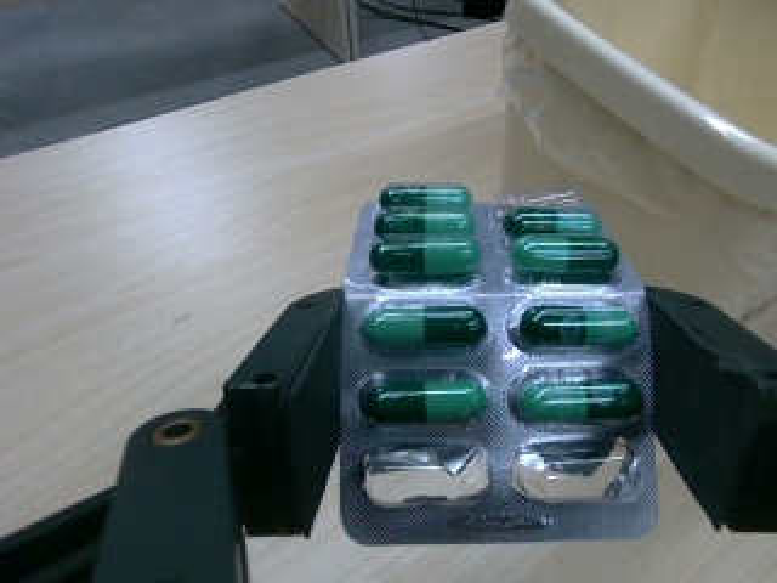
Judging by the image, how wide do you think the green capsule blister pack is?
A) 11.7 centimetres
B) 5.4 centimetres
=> B
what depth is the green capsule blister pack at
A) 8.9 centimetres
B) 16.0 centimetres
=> A
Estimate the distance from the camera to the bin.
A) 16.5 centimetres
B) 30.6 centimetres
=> A
